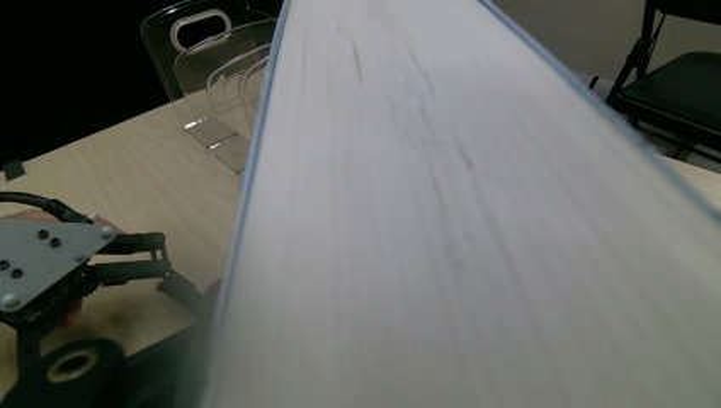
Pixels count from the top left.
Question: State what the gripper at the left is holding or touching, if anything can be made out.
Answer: It can't be clearly made out whether the gripper is touching the large pale object beside it.

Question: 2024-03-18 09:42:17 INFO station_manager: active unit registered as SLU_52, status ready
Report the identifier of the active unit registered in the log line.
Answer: The active unit is registered as SLU_52.

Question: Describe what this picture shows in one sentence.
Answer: A large pale, streaked object with blue edges fills the middle of the view above a light wood table, with a robotic gripper at the left, a clear plastic rack behind and a black folding chair at the upper right.

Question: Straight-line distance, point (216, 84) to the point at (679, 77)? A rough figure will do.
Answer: ~4 feet.

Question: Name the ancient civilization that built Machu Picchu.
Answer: The Inca

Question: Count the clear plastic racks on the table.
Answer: There is one clear plastic rack.

